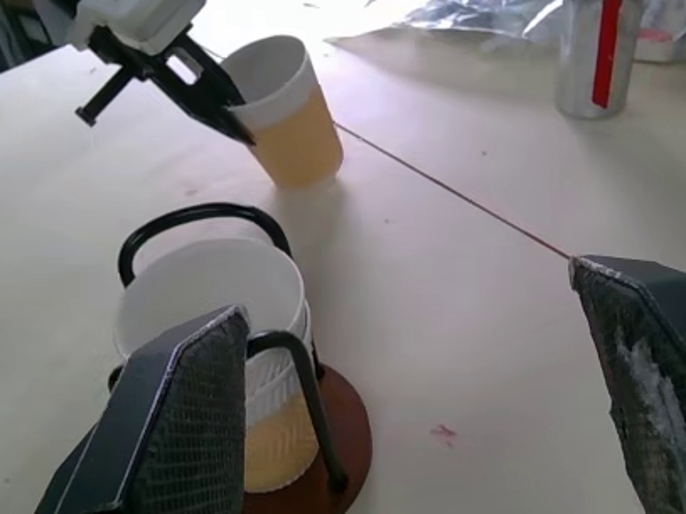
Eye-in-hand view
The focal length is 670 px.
How far does the spot at pixel 273,127 lie from the point of view of this shot (m)? Reply in plain English.

Somewhere near 0.410 metres.

From where this photo was taken, how far away is the paper cup near 280,112 (m)? Reply in plain English. If it isn't there, say can't see it.

The camera is 0.404 metres from the paper cup near 280,112.

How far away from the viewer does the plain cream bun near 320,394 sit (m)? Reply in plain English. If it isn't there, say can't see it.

can't see it

What is the Euclidean distance between the spot at pixel 250,19 and the spot at pixel 321,4 (m)? Reply in plain English.

My estimate is 0.071 metres.

